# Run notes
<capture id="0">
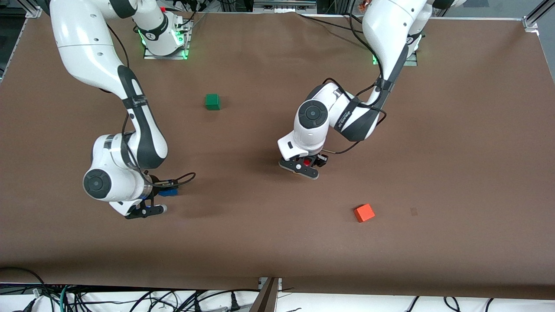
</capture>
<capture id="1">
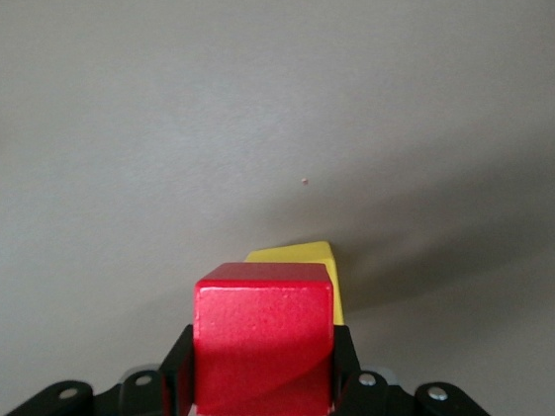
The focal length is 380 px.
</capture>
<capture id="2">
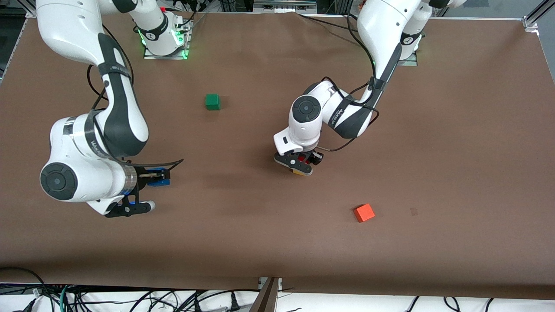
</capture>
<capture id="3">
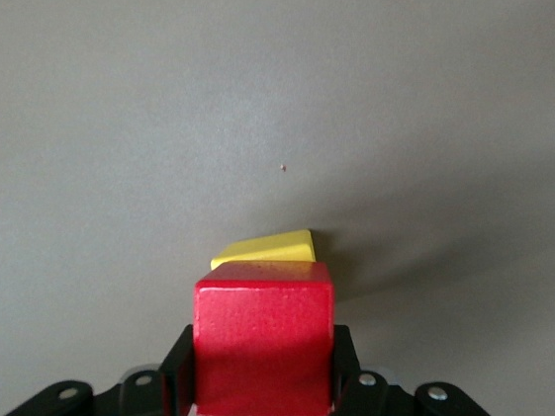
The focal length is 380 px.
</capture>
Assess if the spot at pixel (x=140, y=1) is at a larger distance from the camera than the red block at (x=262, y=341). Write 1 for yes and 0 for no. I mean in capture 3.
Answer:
1
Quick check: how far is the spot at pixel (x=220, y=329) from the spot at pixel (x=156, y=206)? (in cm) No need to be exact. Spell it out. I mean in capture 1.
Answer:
thirteen centimetres
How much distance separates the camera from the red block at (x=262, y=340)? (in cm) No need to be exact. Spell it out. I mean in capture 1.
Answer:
thirteen centimetres
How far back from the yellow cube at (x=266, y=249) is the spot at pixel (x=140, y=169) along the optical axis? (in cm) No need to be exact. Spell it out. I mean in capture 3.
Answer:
four centimetres
